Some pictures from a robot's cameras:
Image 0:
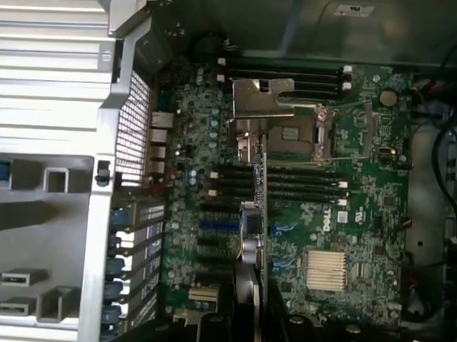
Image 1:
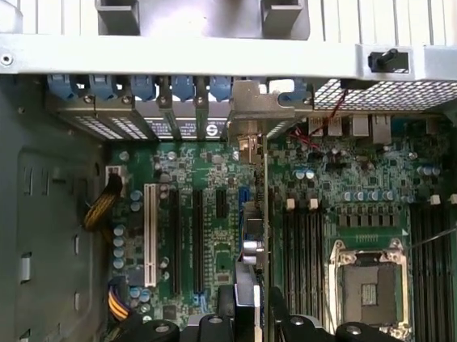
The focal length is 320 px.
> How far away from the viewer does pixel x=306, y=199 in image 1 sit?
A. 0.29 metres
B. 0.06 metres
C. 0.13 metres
A.
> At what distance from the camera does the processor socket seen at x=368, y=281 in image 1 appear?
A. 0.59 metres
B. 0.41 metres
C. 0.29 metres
C.
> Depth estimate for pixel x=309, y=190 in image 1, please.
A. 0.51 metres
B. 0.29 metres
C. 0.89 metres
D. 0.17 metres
B.
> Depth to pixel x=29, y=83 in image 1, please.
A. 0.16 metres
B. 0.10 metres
A.
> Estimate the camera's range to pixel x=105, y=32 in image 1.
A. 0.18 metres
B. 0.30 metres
B.
